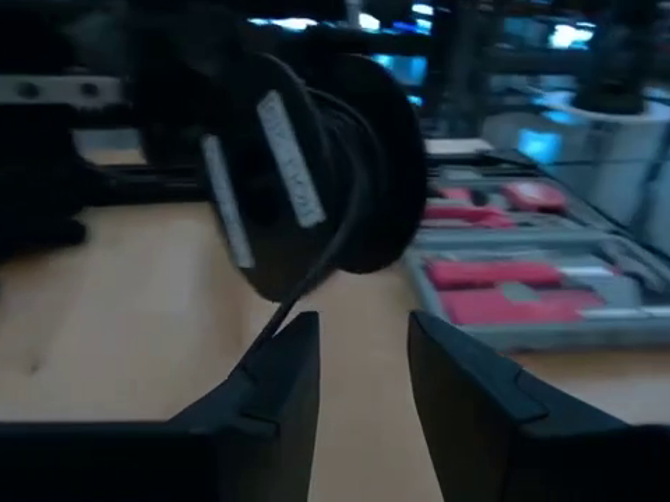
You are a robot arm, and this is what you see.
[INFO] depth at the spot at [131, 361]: 0.29 m
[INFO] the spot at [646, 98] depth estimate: 1.47 m
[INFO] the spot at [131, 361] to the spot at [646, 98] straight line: 1.72 m
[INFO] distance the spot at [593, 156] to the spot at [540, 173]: 2.88 m
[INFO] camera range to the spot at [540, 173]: 0.54 m
